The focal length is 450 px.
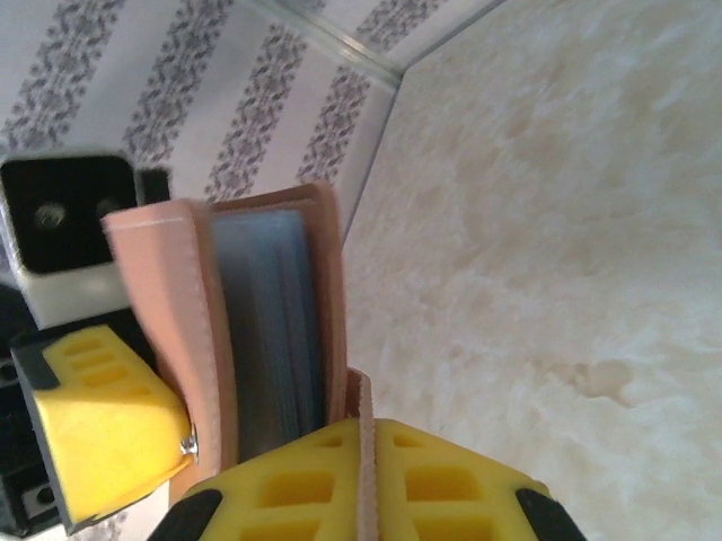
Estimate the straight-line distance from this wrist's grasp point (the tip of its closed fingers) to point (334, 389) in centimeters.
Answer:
1.3

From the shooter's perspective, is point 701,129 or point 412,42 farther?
point 412,42

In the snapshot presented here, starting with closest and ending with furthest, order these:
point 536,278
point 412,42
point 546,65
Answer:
point 536,278
point 546,65
point 412,42

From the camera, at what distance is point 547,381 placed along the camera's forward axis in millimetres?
316

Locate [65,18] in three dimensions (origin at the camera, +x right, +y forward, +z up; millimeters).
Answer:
(-419, 623, 365)

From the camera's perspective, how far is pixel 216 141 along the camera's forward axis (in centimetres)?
72.1

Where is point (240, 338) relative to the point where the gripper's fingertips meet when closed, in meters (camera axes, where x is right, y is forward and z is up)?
(-0.026, 0.001, 0.022)

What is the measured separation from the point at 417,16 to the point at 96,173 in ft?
2.16

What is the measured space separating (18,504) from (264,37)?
2.503ft

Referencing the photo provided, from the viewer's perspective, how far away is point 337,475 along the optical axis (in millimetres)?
68

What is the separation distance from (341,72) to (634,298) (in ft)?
2.24

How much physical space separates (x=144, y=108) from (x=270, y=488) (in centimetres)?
74.2

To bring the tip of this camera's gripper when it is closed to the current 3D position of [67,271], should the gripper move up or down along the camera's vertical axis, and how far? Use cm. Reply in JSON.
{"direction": "up", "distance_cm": 3.7}

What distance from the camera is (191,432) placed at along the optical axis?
0.10 metres

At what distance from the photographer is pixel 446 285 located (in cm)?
46.2

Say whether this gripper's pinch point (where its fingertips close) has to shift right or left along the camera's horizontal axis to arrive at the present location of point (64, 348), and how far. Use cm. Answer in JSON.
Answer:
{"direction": "left", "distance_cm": 8.9}

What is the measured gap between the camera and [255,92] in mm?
742

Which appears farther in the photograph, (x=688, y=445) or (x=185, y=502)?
(x=688, y=445)

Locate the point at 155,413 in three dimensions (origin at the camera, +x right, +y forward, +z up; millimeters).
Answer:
(-49, 104, -33)

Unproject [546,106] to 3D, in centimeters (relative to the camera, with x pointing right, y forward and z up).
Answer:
(17.6, 41.9, 16.1)

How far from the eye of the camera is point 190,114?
70.1 cm

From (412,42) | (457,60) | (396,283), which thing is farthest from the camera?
(412,42)

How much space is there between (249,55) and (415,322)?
54.3cm

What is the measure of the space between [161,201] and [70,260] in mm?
40

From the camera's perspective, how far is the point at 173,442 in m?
0.10

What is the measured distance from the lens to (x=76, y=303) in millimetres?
166
